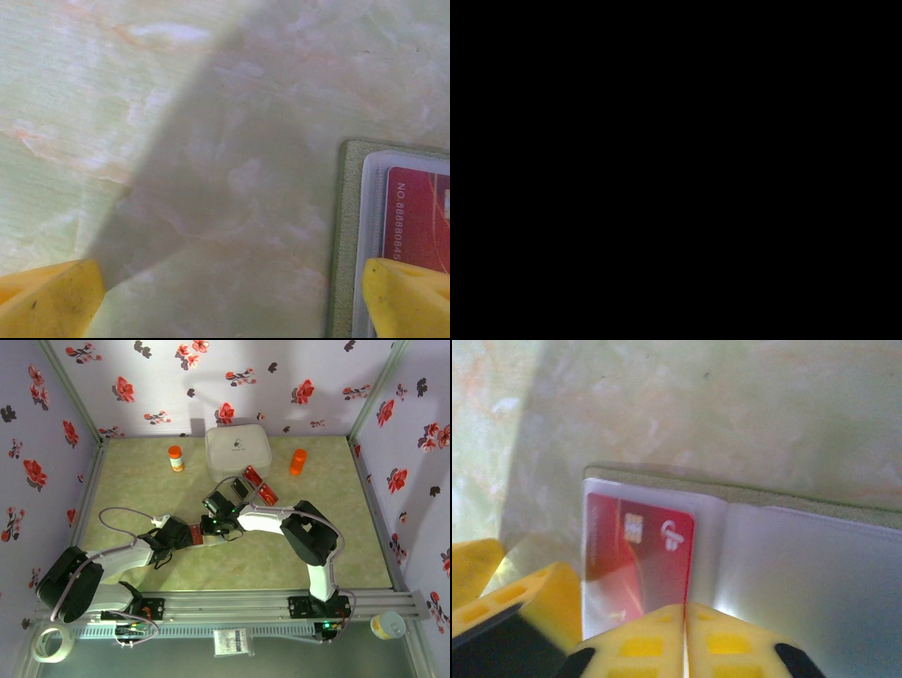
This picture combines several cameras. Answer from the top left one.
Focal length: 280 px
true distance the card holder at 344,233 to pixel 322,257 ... 13 mm.
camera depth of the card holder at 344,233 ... 107 mm.
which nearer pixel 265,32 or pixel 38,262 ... Pixel 38,262.
